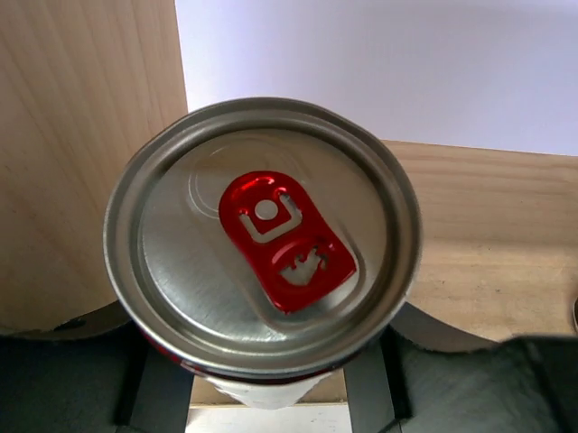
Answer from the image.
Input: Can you tell how far point (296, 201) is from the camera? No need to be exact.
Output: 8 centimetres
Input: how much further is point (537, 216) than point (138, 395) from the cam
No need to be exact.
Output: 20 centimetres
Input: Estimate depth: point (544, 126). No need to be exact.
Output: 32 centimetres
Input: How far does the camera sit from point (488, 245)? No need to be exact.
Output: 25 centimetres
Input: Identify whichever of point (481, 327) and point (217, 209) lies farther from the camera.
Output: Point (481, 327)
